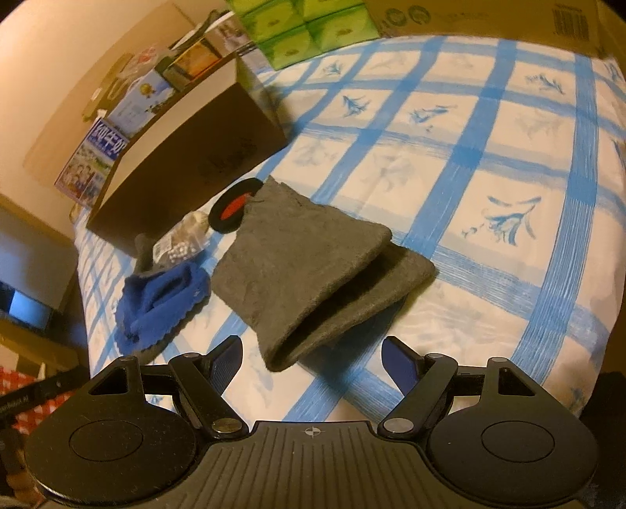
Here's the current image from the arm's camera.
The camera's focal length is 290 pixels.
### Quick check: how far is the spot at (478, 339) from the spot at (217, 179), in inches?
I'd say 14.7 in.

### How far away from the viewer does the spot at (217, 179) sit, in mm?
I'd estimate 388 mm.

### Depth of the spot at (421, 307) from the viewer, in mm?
I'd estimate 198 mm.

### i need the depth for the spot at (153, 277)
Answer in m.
About 0.337 m from the camera.

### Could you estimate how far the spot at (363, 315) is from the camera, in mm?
Approximately 189 mm.

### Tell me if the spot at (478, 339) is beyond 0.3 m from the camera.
no

